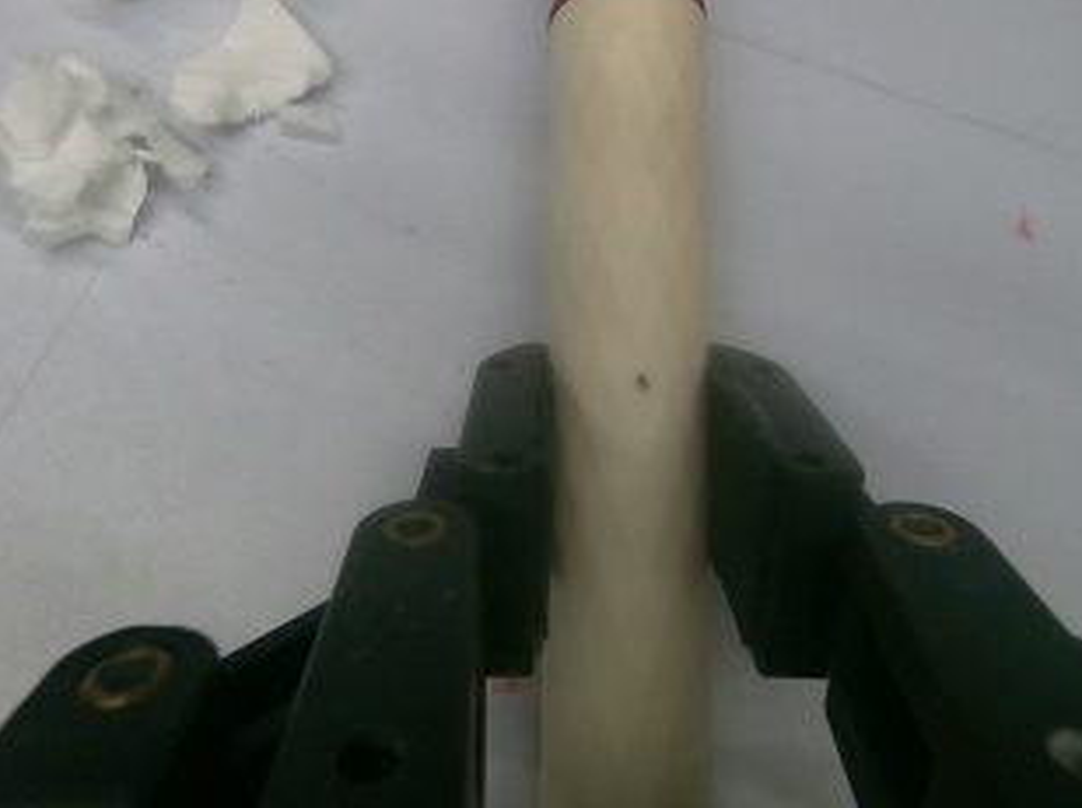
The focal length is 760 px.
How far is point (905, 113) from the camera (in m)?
0.132
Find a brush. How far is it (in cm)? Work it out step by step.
Position in the image: (628, 320)
Endpoints: (558, 393), (702, 393)
Size in the image = 702 − 558 = 144 px
Physical size ≈ 1.7 cm
Depth = focal length × physical size ÷ size in the image = 760 × 1.7 ÷ 144 = 9.0 cm
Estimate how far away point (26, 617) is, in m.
0.107
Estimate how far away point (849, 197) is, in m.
0.127
